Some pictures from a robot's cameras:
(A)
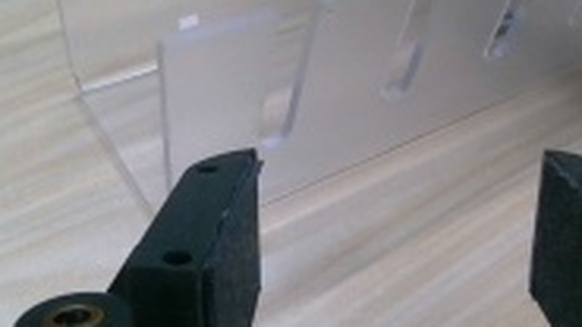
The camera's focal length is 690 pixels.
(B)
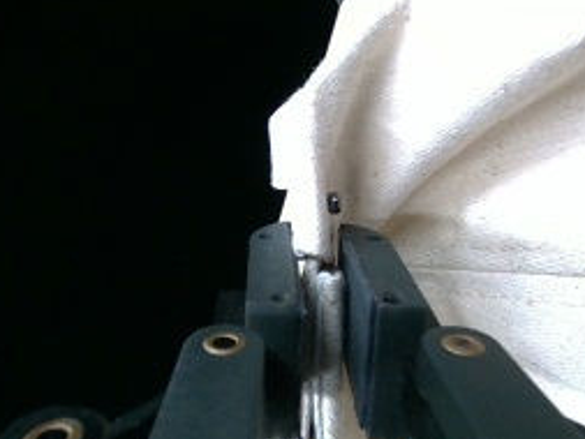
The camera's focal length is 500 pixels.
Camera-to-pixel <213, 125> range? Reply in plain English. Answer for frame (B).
The estimated depth of pixel <213, 125> from the camera is 1326 mm.

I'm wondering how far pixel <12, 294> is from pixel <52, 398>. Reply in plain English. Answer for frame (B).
Going straight from pixel <52, 398> to pixel <12, 294> covers 274 mm.

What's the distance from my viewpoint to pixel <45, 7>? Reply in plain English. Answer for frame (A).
Seen from the camera, pixel <45, 7> lies at a depth of 241 mm.

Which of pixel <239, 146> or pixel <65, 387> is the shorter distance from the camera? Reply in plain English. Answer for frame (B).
Measured from the camera, the closer of pixel <239, 146> and pixel <65, 387> is pixel <65, 387>.

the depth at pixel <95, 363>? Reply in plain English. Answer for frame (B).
Along the camera's viewing axis, pixel <95, 363> is 1208 mm out.

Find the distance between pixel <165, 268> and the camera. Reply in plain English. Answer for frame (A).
From where the picture was taken, pixel <165, 268> is about 78 mm away.

